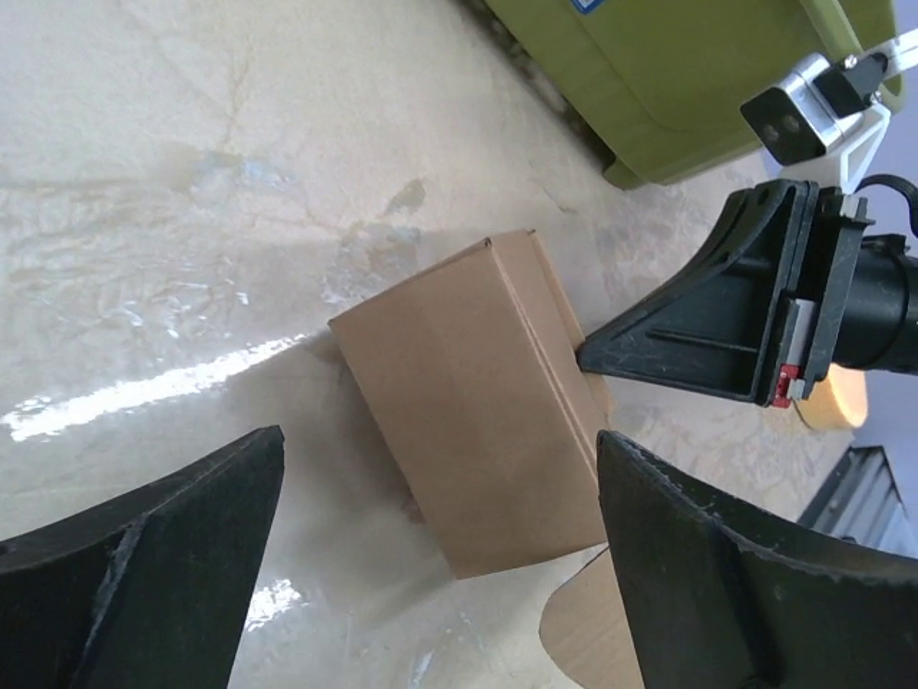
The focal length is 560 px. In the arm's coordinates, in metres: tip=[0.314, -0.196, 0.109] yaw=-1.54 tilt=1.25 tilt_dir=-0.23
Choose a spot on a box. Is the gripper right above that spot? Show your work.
Box: pixel (489, 415)
Spot straight below the gripper: (293, 472)
Error right in the picture ≈ 0.035 m
Error up in the picture ≈ 0.014 m
Picture right, in the arm's axes = (cos(yaw), sin(yaw)) = (cos(-1.54), sin(-1.54)) = (0.031, -1.000)
Picture up, in the arm's axes = (-sin(yaw), cos(yaw)) = (1.000, 0.031)
Move = error right * picture right + error up * picture up = 0.035 * (0.031, -1.000) + 0.014 * (1.000, 0.031) = (0.015, -0.035) m
Goal = tip + move = (0.314, -0.196) + (0.015, -0.035) = (0.329, -0.231) m
Distance to move = sqrt(0.015^2 + (-0.035)^2) = 0.038 m
Lined up (within 0.02 m)? 0.038 >= 0.02, so no
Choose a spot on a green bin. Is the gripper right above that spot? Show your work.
Green bin: pixel (657, 75)
Spot straight below the gripper: (293, 472)
Error right in the picture ≈ 0.164 m
Error up in the picture ≈ 0.232 m
Picture right, in the arm's axes = (cos(yaw), sin(yaw)) = (cos(-1.54), sin(-1.54)) = (0.031, -1.000)
Picture up, in the arm's axes = (-sin(yaw), cos(yaw)) = (1.000, 0.031)
Move = error right * picture right + error up * picture up = 0.164 * (0.031, -1.000) + 0.232 * (1.000, 0.031) = (0.237, -0.157) m
Goal = tip + move = (0.314, -0.196) + (0.237, -0.157) = (0.551, -0.353) m
Distance to move = sqrt(0.237^2 + (-0.157)^2) = 0.284 m
Lined up (within 0.02 m)? 0.284 >= 0.02, so no
